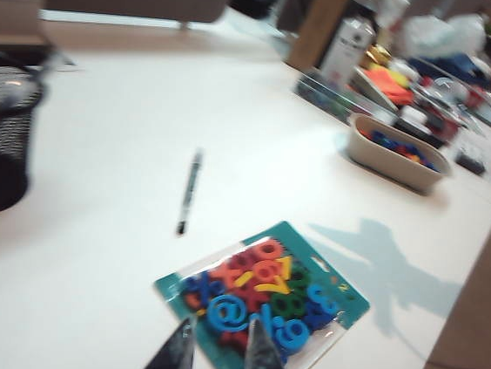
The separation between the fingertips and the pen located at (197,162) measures 39.8 centimetres.
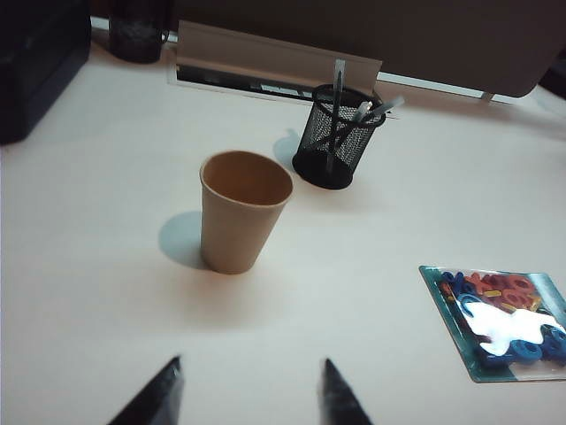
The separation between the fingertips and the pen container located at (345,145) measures 39.5 centimetres.
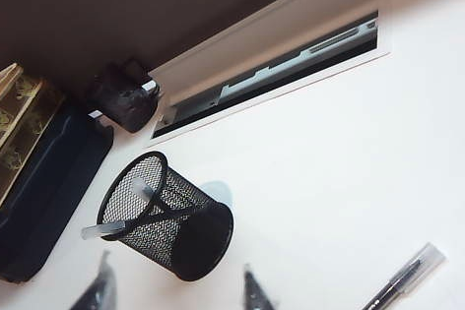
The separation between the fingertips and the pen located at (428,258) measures 25.0 centimetres.
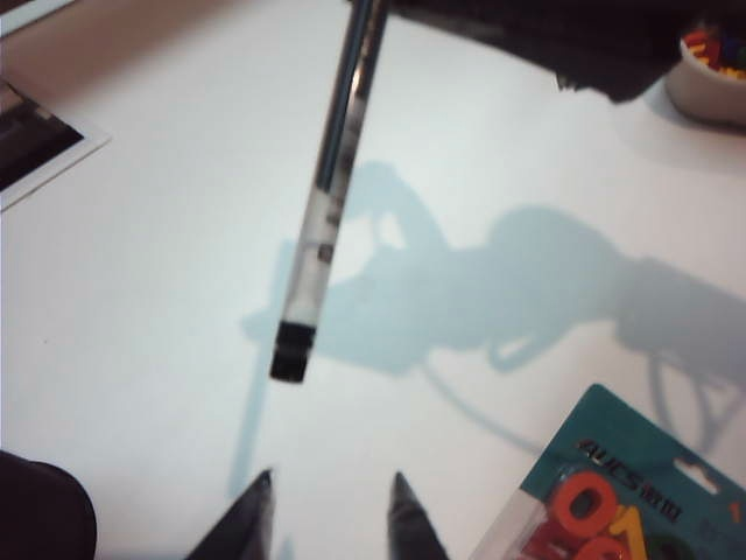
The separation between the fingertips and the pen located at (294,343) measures 2.8 centimetres.
